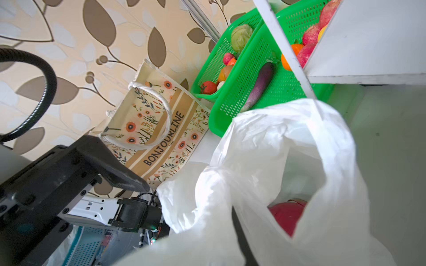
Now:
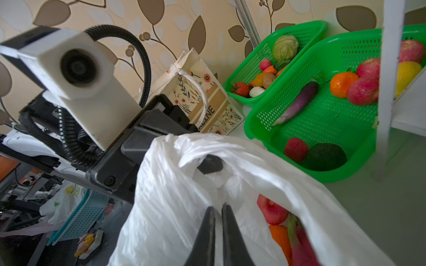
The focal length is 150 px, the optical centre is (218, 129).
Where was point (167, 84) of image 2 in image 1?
[124, 100]
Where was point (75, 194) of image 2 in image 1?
[69, 235]
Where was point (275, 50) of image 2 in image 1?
[233, 42]
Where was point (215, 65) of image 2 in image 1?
[182, 71]
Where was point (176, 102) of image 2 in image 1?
[140, 116]
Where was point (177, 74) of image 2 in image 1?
[132, 87]
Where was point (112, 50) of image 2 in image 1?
[70, 80]
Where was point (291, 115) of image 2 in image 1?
[254, 100]
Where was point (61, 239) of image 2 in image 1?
out of view
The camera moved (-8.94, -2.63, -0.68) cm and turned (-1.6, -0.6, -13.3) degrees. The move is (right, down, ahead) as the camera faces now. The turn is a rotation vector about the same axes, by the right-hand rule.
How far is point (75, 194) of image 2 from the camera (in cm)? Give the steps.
Match in image 1: (69, 235)
Lens distortion: small, but non-square pixels can throw off triangulation
Depth ≈ 74.7 cm
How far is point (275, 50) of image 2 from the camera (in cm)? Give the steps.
Match in image 1: (233, 42)
Lens distortion: small, but non-square pixels can throw off triangulation
Depth ≈ 60.3 cm
